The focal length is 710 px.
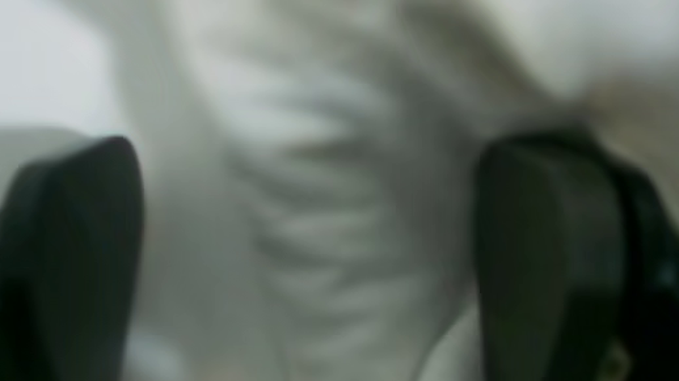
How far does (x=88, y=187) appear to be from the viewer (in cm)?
8.7

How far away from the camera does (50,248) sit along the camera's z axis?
0.08 metres

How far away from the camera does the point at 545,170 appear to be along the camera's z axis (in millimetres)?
84

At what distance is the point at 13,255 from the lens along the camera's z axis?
7.5 cm

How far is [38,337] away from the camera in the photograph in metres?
0.08

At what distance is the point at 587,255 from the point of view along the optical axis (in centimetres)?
7.6

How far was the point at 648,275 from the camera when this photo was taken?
7.7 centimetres

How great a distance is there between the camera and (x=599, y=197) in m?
0.08
